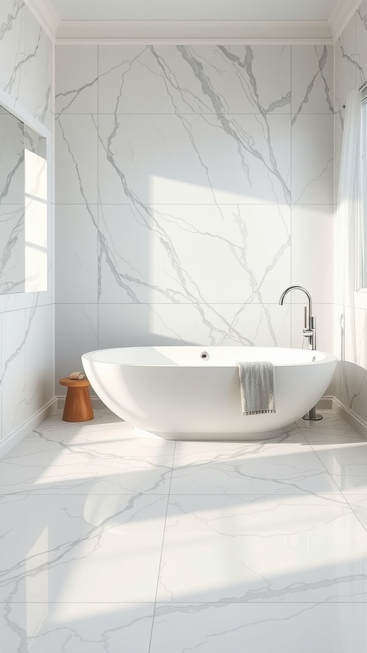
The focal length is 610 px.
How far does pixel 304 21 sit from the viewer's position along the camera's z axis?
4.38m

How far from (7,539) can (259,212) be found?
3055 millimetres

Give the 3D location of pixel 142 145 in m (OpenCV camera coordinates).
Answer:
(-0.30, -1.33, 4.52)

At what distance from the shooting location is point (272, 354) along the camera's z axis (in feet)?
14.1

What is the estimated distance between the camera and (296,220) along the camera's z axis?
4.54 m

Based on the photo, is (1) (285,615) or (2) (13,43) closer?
(1) (285,615)

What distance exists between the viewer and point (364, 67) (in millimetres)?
3729

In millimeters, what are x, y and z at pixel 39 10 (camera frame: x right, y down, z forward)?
(-945, -2076, 4027)

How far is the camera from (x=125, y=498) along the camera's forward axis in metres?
2.68

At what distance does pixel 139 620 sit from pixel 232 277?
3.12m

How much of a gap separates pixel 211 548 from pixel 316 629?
0.58 m

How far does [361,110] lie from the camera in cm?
385

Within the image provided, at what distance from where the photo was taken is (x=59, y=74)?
452cm

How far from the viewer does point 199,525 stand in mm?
2381

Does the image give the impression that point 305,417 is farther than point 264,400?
Yes

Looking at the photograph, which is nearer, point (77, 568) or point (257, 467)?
point (77, 568)

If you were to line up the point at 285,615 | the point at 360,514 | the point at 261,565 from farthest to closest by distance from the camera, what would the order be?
the point at 360,514, the point at 261,565, the point at 285,615

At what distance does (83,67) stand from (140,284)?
65.1 inches

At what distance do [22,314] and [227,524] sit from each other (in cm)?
198

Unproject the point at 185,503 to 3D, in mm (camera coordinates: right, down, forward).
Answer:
(7, 757, 2621)

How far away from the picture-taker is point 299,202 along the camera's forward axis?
14.9 feet

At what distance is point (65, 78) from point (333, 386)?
9.93 ft

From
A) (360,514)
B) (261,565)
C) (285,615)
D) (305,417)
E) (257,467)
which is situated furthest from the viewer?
(305,417)
